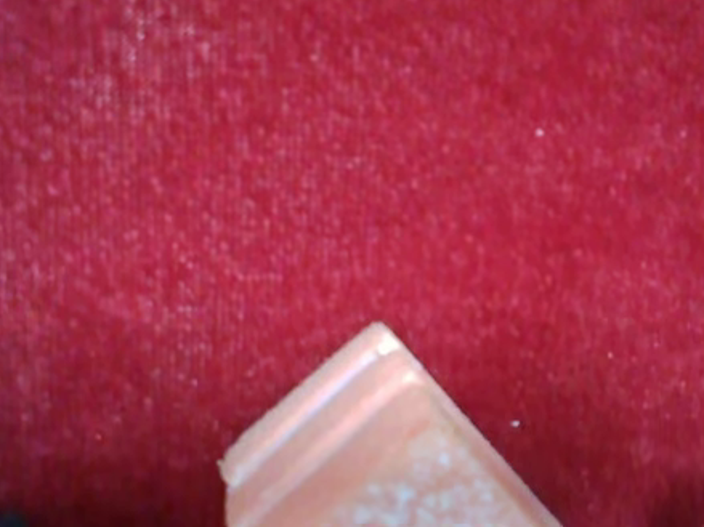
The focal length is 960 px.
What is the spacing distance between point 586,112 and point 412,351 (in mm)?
37

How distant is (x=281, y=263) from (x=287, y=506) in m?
0.03

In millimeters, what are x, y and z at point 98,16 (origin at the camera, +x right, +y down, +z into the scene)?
(-28, -27, 111)

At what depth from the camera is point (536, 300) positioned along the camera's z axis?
0.410ft

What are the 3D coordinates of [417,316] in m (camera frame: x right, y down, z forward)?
(0.008, 0.007, 0.123)

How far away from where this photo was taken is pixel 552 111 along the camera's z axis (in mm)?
120

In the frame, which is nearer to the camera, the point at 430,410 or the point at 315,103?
the point at 430,410

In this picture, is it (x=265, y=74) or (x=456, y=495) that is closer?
(x=456, y=495)

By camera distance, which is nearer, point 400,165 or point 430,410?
point 430,410

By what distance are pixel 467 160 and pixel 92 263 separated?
4.7 centimetres

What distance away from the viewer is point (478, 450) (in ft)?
0.31

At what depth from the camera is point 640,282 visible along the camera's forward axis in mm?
127

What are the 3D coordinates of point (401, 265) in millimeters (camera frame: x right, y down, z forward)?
(6, 0, 121)

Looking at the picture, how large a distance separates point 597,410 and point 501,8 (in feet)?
0.18

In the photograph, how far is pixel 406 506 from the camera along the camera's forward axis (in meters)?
0.09

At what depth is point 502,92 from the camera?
4.67 inches

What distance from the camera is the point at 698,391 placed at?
13.2 cm

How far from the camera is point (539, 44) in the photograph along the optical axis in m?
0.12

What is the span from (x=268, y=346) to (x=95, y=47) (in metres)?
0.04

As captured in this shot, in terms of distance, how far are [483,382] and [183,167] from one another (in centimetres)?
4.7

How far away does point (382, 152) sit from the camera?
0.12 metres
